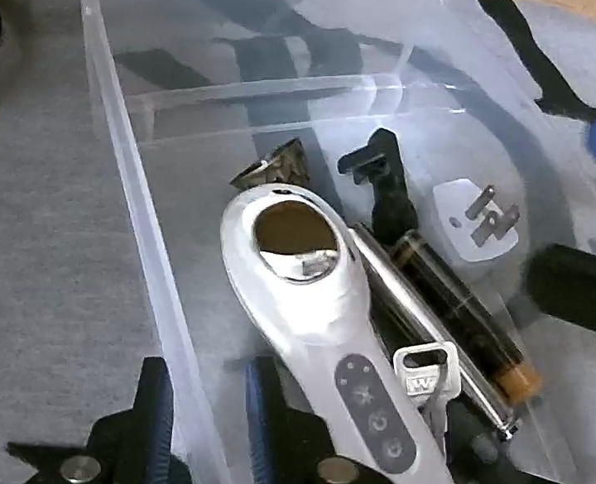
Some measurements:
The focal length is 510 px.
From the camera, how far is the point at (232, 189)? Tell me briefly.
That's 21.4 cm.
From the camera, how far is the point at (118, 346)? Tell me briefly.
That's 16.8 cm.
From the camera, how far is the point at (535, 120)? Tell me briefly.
That's 18.0 cm.
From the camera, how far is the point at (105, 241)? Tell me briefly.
That's 18.9 cm.
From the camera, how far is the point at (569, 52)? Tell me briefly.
That's 37.0 cm.
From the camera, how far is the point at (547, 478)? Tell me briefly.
That's 17.4 cm.
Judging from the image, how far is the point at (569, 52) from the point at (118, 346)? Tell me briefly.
Best guess: 41.1 cm.
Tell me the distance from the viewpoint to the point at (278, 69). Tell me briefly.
22.4 cm or so.
